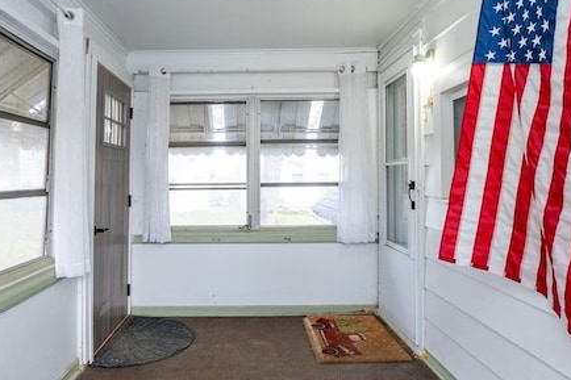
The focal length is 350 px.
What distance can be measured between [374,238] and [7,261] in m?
2.80

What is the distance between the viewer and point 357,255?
11.4ft

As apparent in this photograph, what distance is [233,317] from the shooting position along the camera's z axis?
135 inches

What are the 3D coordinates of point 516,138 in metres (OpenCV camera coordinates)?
(1.07, -0.23, 1.57)

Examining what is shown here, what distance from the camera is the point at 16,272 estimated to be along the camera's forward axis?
6.62ft

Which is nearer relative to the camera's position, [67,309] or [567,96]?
[567,96]

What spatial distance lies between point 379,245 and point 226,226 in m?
1.58

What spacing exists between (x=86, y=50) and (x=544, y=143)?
287 centimetres

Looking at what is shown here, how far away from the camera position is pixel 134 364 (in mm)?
2509

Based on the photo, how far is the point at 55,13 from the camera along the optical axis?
247 cm

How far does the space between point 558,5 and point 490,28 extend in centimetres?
34

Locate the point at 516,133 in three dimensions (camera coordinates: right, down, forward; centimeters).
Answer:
(107, -26, 158)

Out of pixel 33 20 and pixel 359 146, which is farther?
pixel 359 146

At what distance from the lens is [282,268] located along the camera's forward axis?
3504 mm

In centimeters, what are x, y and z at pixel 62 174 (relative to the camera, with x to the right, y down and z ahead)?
(-137, -9, 225)

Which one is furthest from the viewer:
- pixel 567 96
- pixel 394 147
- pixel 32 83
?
pixel 394 147

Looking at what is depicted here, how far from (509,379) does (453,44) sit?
198 cm

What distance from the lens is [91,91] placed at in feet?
8.87

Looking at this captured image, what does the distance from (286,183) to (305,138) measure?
511mm

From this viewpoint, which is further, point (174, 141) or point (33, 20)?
point (174, 141)

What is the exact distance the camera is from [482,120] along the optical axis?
1687 millimetres

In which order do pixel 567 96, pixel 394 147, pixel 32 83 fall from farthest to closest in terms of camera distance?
1. pixel 394 147
2. pixel 32 83
3. pixel 567 96

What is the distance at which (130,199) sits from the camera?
356 cm
